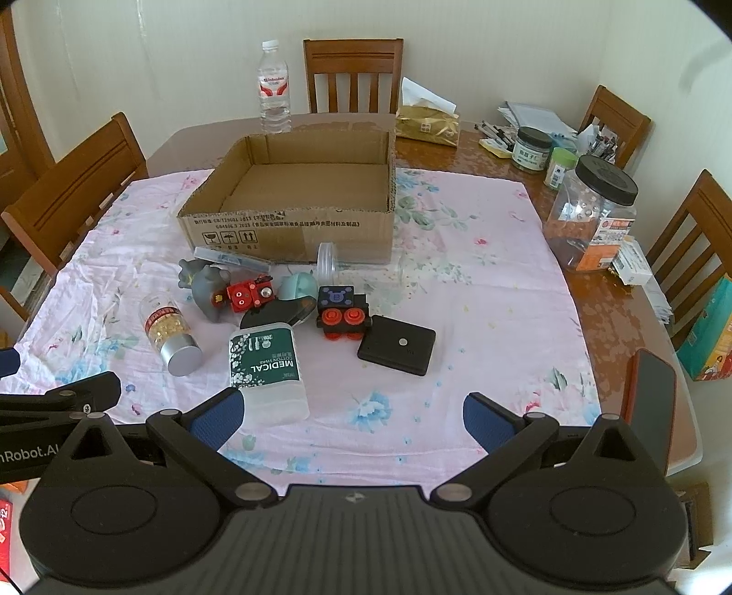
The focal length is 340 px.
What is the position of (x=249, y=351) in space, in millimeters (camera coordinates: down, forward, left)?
(33, 286, 91)

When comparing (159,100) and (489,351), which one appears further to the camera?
(159,100)

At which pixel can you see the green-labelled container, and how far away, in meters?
(266, 364), 0.278 meters

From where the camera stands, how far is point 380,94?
3.901 ft

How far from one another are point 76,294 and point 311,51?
3.993 feet

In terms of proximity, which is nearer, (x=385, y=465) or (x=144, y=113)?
(x=385, y=465)

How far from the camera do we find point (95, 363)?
31.6 centimetres

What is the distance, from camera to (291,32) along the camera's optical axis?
1.015 metres

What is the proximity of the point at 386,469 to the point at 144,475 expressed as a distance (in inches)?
9.49

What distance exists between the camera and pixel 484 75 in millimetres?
1115

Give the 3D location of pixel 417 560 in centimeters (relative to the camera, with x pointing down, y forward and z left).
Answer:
(3.6, 3.9, -0.9)

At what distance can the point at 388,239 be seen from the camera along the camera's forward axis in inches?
14.52

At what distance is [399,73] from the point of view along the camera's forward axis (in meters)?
1.109

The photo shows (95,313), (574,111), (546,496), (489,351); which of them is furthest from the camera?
(574,111)

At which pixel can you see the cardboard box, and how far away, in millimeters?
[293,231], 366 millimeters

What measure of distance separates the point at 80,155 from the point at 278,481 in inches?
29.92

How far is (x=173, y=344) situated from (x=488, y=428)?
28.4 centimetres

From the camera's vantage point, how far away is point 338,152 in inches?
20.86

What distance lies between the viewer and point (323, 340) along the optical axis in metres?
0.341
